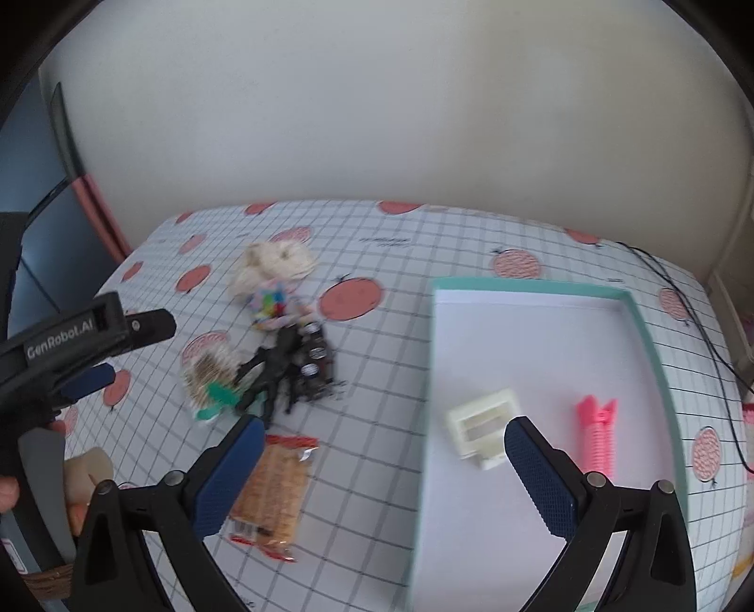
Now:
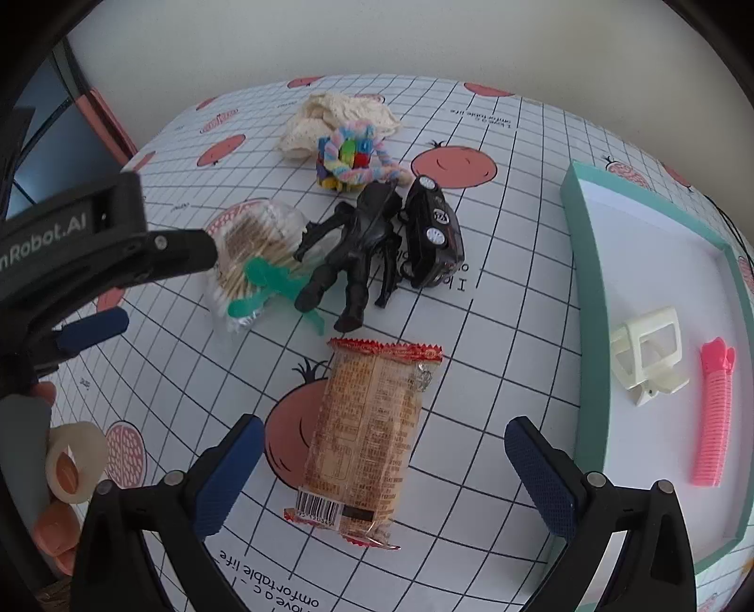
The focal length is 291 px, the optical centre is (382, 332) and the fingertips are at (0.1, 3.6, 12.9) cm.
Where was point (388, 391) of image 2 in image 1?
[281, 464]
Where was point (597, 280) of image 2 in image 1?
[428, 381]
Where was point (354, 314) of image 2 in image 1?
[265, 419]
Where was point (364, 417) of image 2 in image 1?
[267, 478]
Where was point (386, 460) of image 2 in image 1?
[280, 502]
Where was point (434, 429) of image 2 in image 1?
[317, 488]
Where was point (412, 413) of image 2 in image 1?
[296, 477]
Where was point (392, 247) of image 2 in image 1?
[295, 373]
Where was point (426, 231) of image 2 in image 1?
[305, 366]
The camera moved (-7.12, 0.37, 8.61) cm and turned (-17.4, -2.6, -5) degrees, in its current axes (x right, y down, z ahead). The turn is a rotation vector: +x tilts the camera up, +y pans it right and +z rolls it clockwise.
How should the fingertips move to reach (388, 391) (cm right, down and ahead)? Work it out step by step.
In image 1: (281, 464)
Lens distortion: too large to triangulate
Estimated depth ≈ 12.0 cm
Right of the camera = (x − centre x) × depth ÷ focal length = (388 − 382) × 12.0 ÷ 291 = 0.2 cm
Down from the camera = (y − centre y) × depth ÷ focal length = (391 − 332) × 12.0 ÷ 291 = 2.4 cm
Offset = (right, down, depth) − fingertips = (0.2, 2.4, 12.0) − (0.1, 3.6, 12.9) = (0.1, -1.2, -0.9) cm
Would closing now pinch that exact spot? maybe
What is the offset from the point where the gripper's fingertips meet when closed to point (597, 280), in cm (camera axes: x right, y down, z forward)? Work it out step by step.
In image 1: (428, 381)
Lens distortion: too large to triangulate
Estimated depth ≈ 12.3 cm
Right of the camera ≈ 11.6 cm
Down from the camera ≈ -2.8 cm
Offset = (right, down, depth) − fingertips = (11.6, -2.8, 12.3) − (0.1, 3.6, 12.9) = (11.5, -6.4, -0.6) cm
Would closing now pinch that exact spot? no
